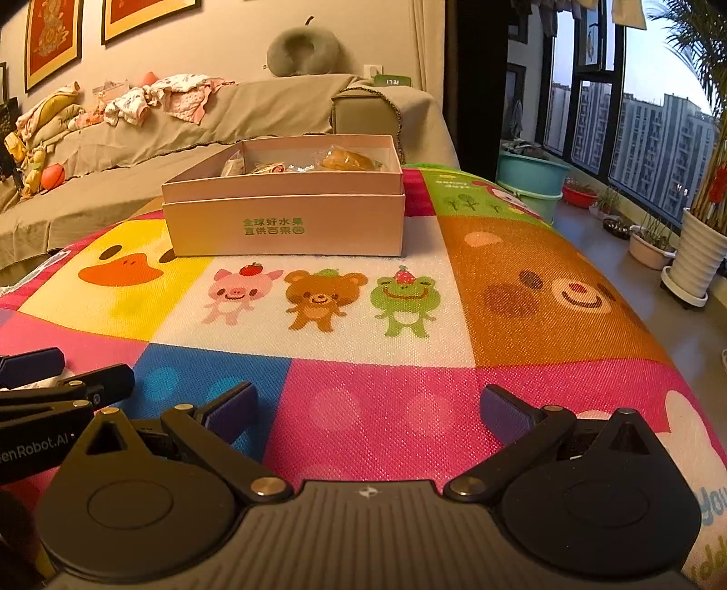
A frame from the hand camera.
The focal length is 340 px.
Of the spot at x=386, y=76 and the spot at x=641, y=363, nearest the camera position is the spot at x=641, y=363.
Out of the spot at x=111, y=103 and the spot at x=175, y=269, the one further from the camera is the spot at x=111, y=103.
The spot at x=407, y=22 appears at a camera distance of 113.0 cm.
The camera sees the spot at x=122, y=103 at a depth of 106.3 cm.
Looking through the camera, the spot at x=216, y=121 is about 120.4 cm away.
